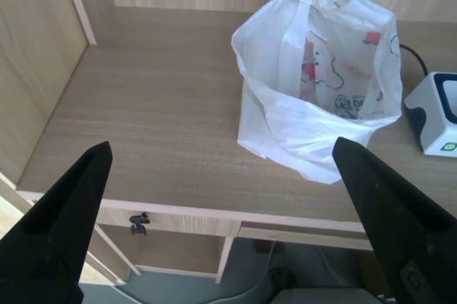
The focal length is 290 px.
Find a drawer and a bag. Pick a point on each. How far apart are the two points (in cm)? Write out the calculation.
Drawer: at (166, 221), depth ~ 45.5 cm
Bag: at (314, 46), depth ~ 50.3 cm
Offset in the image plane ~ 39.2 cm
Depth offset = 50.3 - 45.5 = 4.8 cm
Distance = sqrt(offset in the image plane**2 + depth offset**2) = sqrt(39.2**2 + 4.8**2) = 39.5 cm
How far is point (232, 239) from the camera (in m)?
0.557
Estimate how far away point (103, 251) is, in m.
0.727
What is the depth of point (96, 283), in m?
0.904
